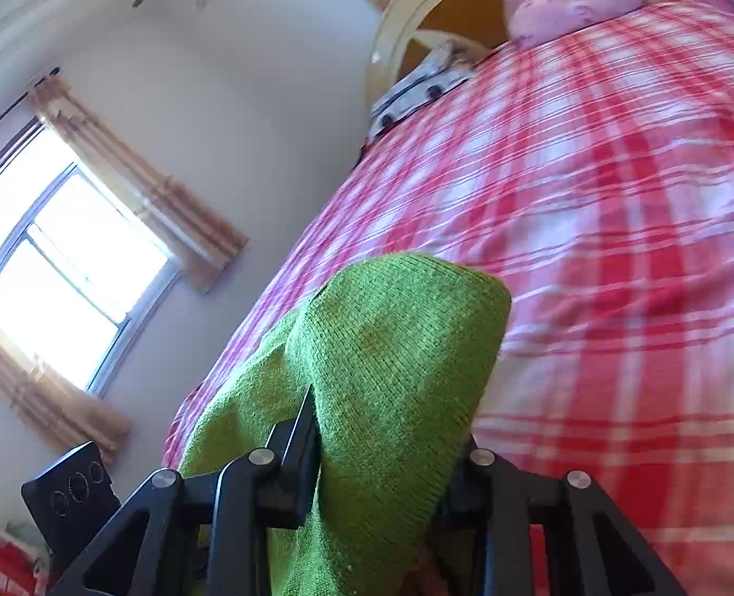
**Estimate how far the spot at (244, 86) lies from the spot at (270, 144) in the physical scene. Answer in feet.**
Roughly 1.7ft

**Estimate how far the spot at (120, 235) lies from the spot at (417, 314) in the physical scene. Answer in feet.**
Roughly 6.1ft

**Estimate how far the spot at (196, 114) lies from the spot at (550, 391) in the physical scene. Answer in feet.**
Roughly 7.1ft

